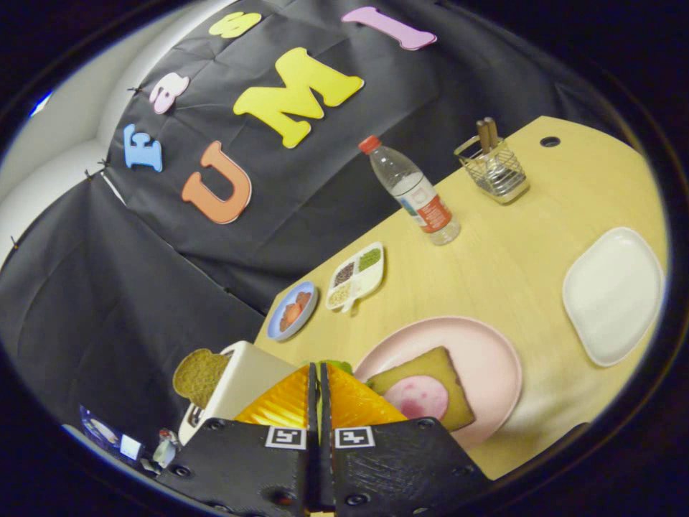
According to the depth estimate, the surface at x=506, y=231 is 11 inches from the camera.
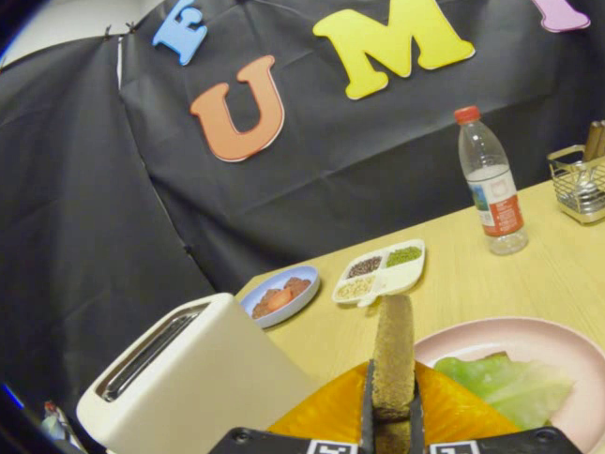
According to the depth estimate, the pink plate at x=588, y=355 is 5 inches from the camera.
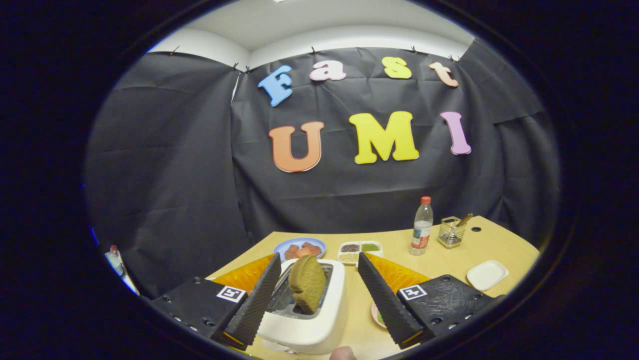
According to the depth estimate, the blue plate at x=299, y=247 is 24 inches from the camera.
